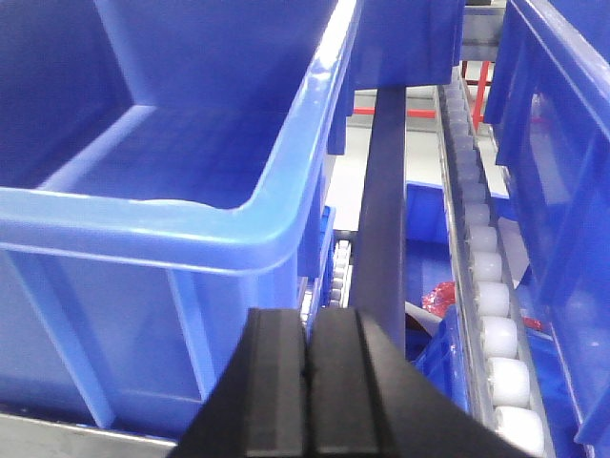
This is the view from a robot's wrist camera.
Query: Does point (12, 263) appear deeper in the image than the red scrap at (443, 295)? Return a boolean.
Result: false
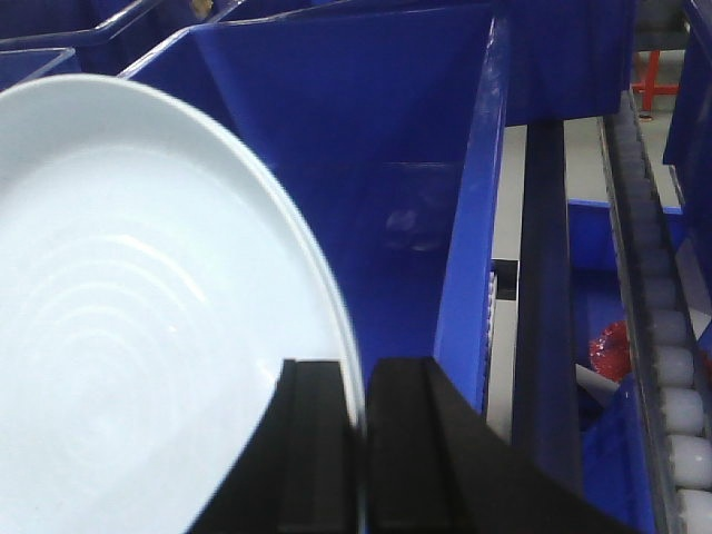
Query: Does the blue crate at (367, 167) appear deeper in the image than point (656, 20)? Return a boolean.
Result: false
